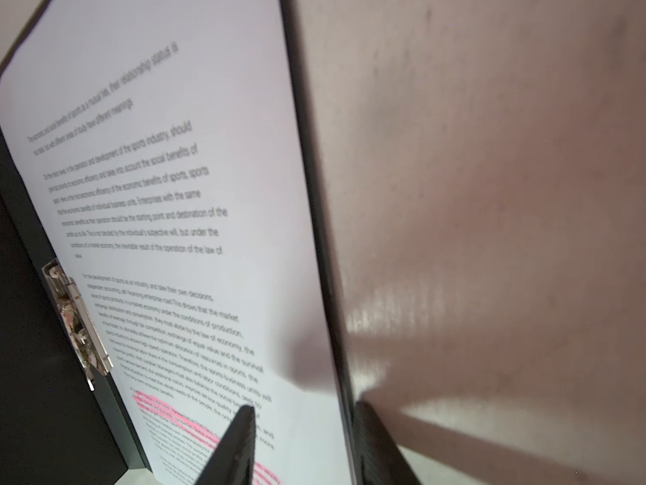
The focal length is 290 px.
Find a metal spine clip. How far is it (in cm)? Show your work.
Pixel: (86, 343)
Edge pixels: (52, 261), (99, 373)
Apparent size = √((99 - 52)² + (373 - 261)²) = 121 px
Real size ≈ 8.8 cm
Depth = focal length · real size / apparent size = 290 · 8.8 / 121 = 21.1 cm
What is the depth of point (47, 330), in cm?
22.1
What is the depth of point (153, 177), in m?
0.104
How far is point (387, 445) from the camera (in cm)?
7.3
